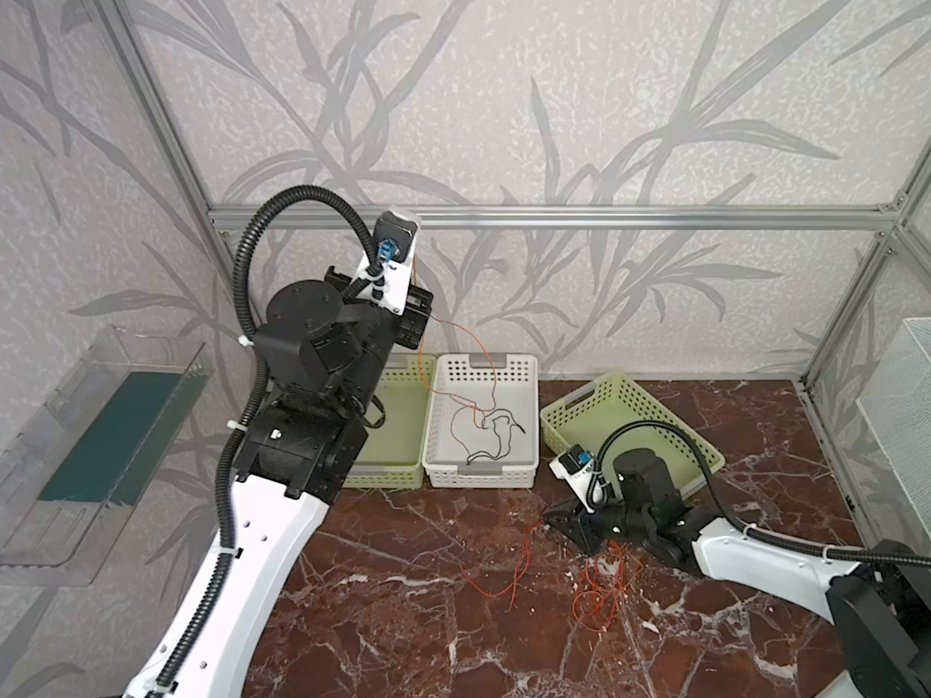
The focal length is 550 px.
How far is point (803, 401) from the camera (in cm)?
122.5
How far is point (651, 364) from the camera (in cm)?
123.5
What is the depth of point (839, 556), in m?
0.516
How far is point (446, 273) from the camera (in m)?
1.081
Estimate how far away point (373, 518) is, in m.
1.025
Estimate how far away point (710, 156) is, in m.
0.915
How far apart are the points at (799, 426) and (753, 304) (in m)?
0.272
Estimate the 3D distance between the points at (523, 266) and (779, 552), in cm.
72.6
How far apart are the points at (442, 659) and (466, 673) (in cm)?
4.5
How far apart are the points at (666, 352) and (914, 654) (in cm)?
85.8
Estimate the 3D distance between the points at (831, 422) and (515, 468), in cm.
73.4
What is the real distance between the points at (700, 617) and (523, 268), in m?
0.704
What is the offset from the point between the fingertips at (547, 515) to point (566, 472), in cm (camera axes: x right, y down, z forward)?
2.3, -7.4, -8.4
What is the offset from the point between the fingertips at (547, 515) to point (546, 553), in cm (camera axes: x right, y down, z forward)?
0.3, 8.2, 9.5
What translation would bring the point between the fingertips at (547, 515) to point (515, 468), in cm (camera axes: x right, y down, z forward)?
-5.1, -6.4, 12.2
